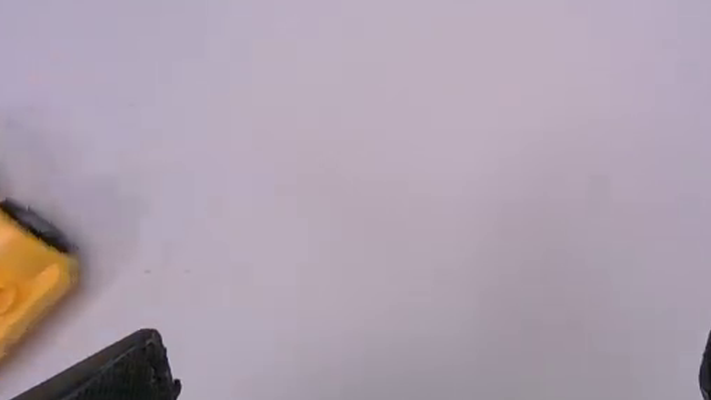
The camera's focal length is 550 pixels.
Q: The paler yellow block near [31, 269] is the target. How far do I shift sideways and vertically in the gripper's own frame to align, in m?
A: left: 0.131 / down: 0.036
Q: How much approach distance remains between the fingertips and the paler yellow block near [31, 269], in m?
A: 0.071
